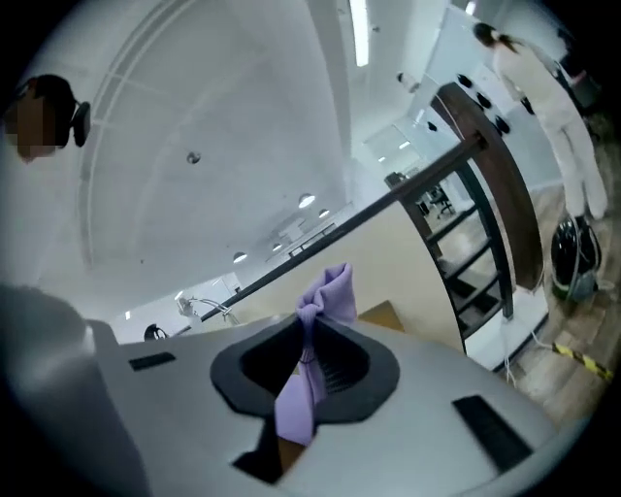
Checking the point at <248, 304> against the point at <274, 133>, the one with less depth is the point at <248, 304>.
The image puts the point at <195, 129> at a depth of 1594 mm.
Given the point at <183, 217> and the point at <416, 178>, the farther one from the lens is the point at <183, 217>.
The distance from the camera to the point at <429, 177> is 406 mm.
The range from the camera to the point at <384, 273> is 421 mm.
